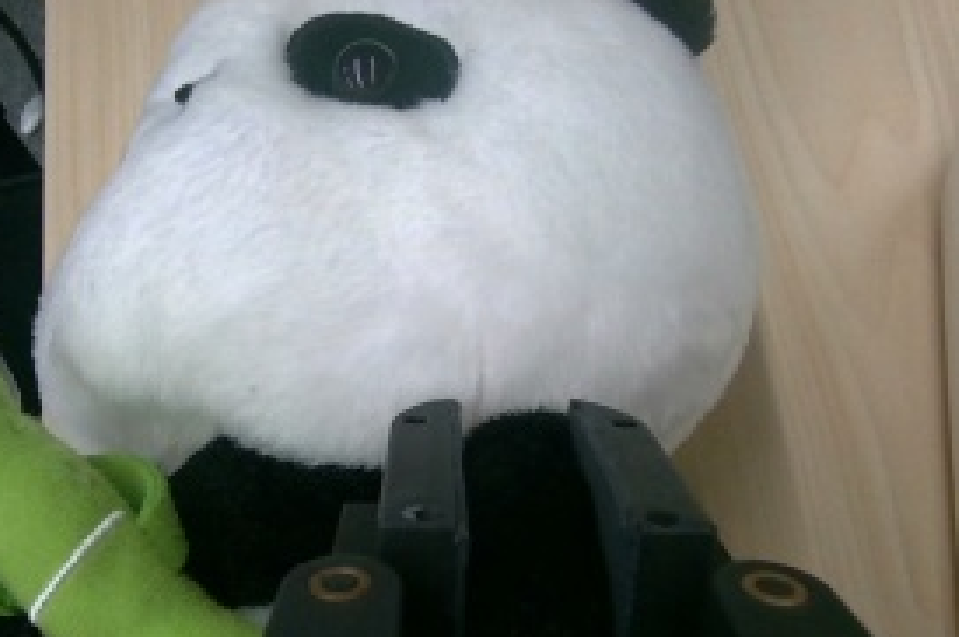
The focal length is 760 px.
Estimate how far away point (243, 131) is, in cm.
12.2
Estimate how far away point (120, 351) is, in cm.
12.3
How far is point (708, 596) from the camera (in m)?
0.073
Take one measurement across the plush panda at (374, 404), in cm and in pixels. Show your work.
True span ~ 13.7 cm
Edge pixels: (43, 404), (712, 404)
Span in pixels = 712 - 43 = 669 px
